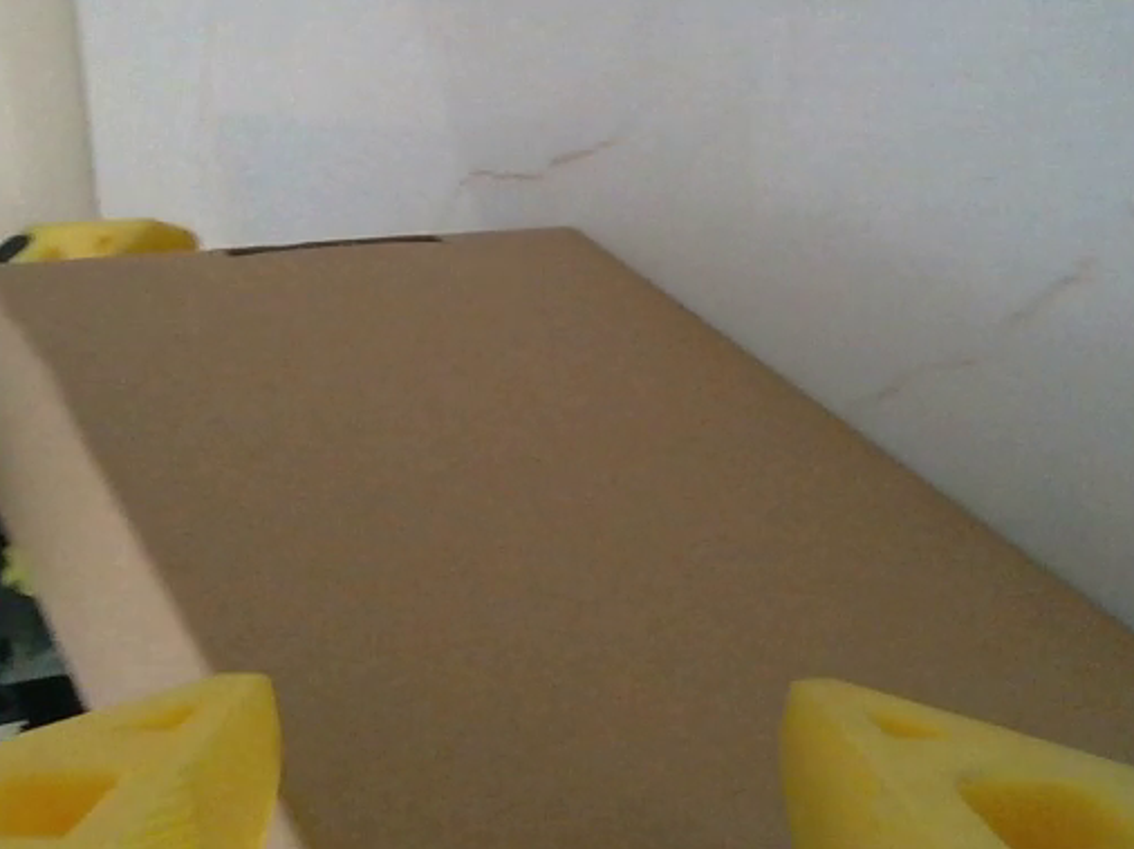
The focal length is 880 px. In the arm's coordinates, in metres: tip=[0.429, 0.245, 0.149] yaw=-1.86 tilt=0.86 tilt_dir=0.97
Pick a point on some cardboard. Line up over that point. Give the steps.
Cardboard: at (530, 545)
Going straight down, the gripper lands at: (1011, 464)
Error right in the image ~ -0.038 m
Error up in the image ~ -0.002 m
Image right, in the arm's axes = (cos(yaw), sin(yaw)) = (cos(-1.86), sin(-1.86)) = (-0.285, -0.958)
Image up, in the arm's axes = (-sin(yaw), cos(yaw)) = (0.958, -0.285)
Move = error right * image right + error up * image up = -0.038 * (-0.285, -0.958) + (-0.002) * (0.958, -0.285) = (0.009, 0.037) m
New position = tip + move = (0.429, 0.245) + (0.009, 0.037) = (0.438, 0.282) m
Length of the move = sqrt(0.009**2 + 0.037**2) = 0.038 m
Lined up before moving (within 0.02 m)? 0.038 >= 0.02, so no
